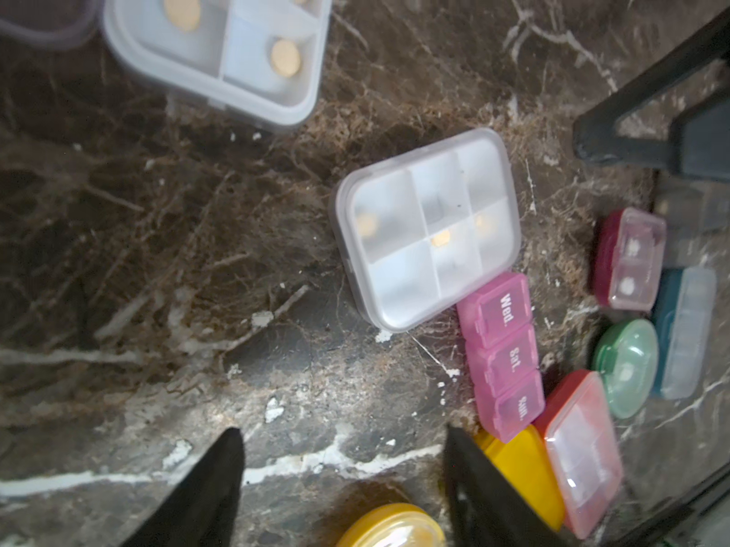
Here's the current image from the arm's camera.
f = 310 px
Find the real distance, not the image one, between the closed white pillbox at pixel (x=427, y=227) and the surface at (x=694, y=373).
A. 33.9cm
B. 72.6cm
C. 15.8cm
A
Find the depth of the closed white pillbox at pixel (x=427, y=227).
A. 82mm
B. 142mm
B
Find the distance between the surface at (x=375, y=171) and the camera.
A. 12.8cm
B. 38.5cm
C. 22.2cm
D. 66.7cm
A
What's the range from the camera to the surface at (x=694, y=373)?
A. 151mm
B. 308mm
B
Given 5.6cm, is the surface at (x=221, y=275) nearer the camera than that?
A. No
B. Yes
A
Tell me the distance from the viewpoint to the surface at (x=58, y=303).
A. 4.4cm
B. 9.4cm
B
